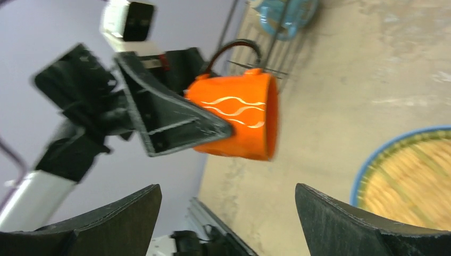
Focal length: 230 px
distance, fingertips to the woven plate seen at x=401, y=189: 24.8 cm
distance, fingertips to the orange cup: 8.5 cm
